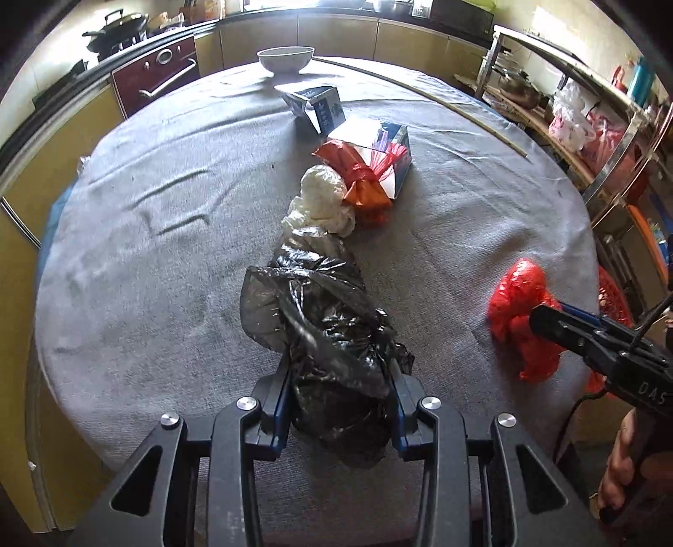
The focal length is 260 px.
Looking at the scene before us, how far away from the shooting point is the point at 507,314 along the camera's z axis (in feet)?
0.469

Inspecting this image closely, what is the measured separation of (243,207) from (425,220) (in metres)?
0.155

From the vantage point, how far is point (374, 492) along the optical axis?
11.3cm

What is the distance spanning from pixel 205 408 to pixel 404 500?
131mm

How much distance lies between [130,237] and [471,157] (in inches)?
15.61

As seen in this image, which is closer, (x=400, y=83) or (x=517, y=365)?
(x=517, y=365)

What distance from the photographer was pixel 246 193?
0.685 feet

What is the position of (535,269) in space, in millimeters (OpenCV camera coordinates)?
(134, -13, 135)

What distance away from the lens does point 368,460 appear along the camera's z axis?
0.090 metres

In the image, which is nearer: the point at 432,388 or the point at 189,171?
the point at 432,388

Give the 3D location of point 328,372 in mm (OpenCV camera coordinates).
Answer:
(-3, 31, 92)

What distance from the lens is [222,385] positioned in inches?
5.39

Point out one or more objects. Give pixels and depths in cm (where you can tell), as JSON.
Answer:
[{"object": "small carton", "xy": [319, 105], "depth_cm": 22.1}, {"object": "long stick", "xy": [463, 113], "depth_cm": 34.3}, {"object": "red basket", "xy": [609, 294]}, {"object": "crumpled black trash bag", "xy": [319, 311], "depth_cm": 10.7}, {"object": "orange-red bag", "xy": [361, 186], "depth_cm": 16.8}, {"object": "bowl", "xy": [285, 59]}]

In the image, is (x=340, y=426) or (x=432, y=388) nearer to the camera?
(x=340, y=426)

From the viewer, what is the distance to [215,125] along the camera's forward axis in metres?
0.273

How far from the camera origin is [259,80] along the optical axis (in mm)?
365

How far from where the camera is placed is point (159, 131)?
277 mm

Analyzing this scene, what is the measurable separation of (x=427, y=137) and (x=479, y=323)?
0.251 m
